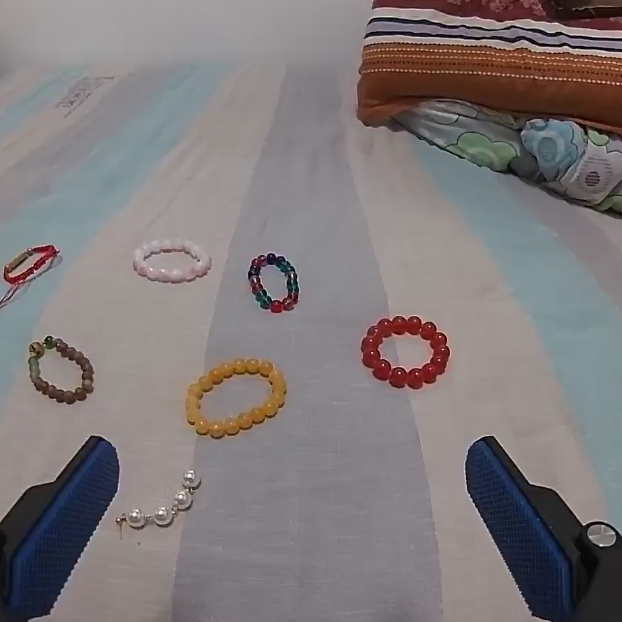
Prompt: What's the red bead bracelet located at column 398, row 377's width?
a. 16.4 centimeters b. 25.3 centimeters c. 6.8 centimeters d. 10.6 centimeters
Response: c

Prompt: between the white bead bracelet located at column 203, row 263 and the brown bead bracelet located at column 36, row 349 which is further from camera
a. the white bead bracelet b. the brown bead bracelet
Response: a

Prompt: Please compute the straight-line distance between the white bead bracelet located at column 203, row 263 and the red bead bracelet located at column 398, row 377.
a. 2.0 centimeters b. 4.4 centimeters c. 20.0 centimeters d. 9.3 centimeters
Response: c

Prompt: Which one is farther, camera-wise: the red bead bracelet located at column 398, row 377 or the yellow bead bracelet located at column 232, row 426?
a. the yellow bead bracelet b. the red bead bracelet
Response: b

